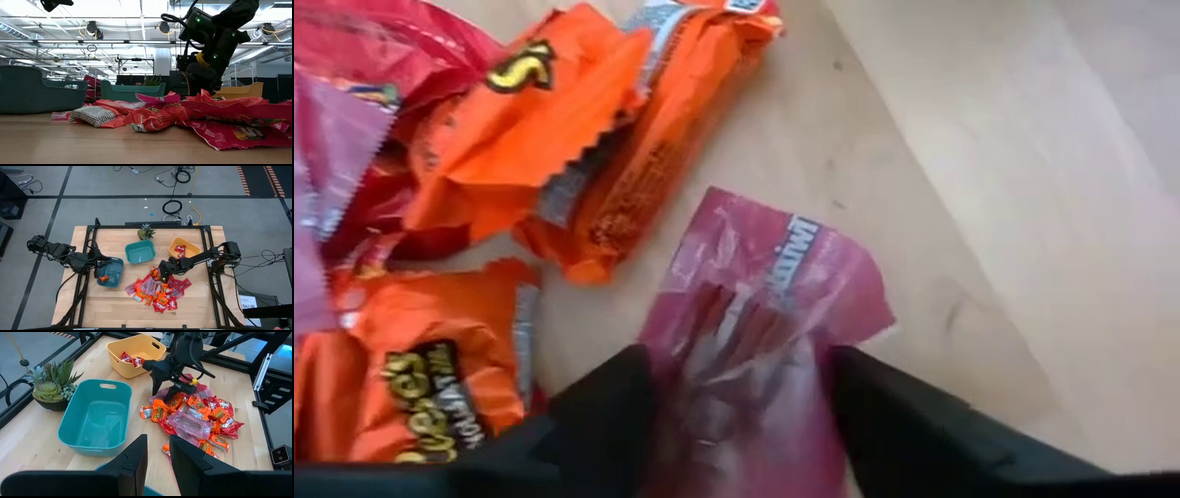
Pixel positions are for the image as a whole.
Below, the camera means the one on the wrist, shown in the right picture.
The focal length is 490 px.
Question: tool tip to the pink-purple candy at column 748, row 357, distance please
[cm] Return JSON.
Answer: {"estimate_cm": 1.1}

